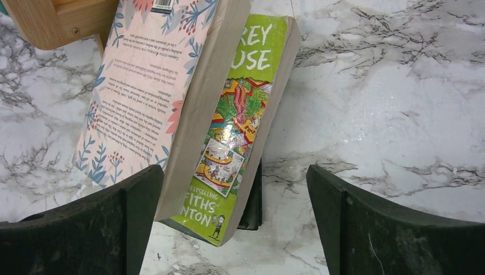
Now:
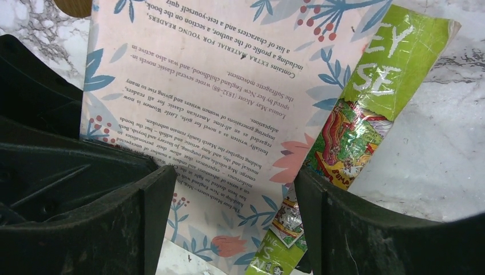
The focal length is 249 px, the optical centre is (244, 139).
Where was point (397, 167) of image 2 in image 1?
[303, 130]
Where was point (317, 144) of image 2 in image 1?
[232, 112]
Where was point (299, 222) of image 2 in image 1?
[230, 173]
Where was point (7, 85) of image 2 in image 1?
out of view
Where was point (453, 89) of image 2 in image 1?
[323, 67]
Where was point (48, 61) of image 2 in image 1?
[12, 108]
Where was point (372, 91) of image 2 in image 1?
[258, 68]
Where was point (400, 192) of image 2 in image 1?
[309, 147]
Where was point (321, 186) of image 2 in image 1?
on the gripper
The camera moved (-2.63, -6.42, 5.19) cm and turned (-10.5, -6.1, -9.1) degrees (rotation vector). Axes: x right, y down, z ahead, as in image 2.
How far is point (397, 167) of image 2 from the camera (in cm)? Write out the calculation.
In image 1: (303, 130)
Lens distortion: small
With the camera's turn undone = (303, 130) rotated by (10.5, 6.1, 9.1) degrees = (338, 95)
Shift in y = 95 - 167 = -72 px
Pixels from centre = 95 - 139 = -44 px
Depth = (focal length * move down - pixels from centre * move ahead) / shift = (249 * (-6.42) - (-44) * 5.19) / (-72) = (-1598.58 - (-228.36)) / (-72) = -1370.22 / (-72) = 19.0 cm
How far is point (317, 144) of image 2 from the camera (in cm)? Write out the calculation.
In image 1: (232, 112)
Lens distortion: small
With the camera's turn undone = (232, 112) rotated by (10.5, 6.1, 9.1) degrees = (267, 65)
Shift in y = 65 - 144 = -79 px
Pixels from centre = 65 - 139 = -74 px
Depth = (focal length * move down - pixels from centre * move ahead) / shift = (249 * (-6.42) - (-74) * 5.19) / (-79) = (-1598.58 - (-384.06)) / (-79) = -1214.52 / (-79) = 15.4 cm
